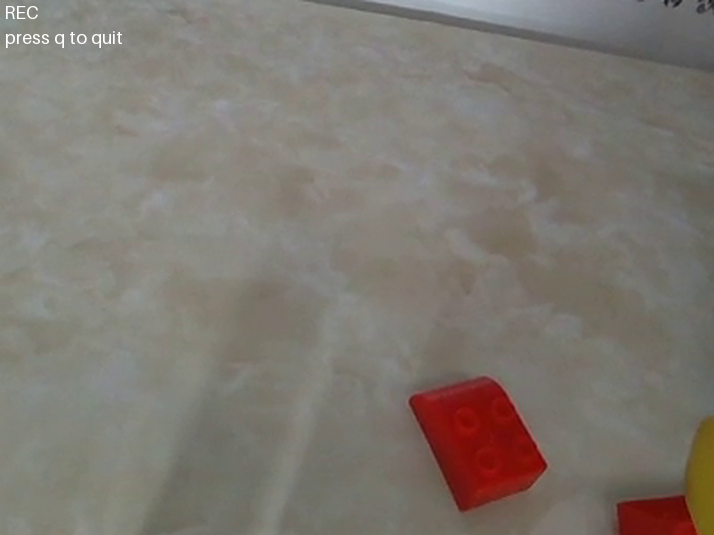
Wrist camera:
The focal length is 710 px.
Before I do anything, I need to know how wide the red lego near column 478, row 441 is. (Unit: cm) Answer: 3.5 cm.
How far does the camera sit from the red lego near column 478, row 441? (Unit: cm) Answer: 25.9 cm.
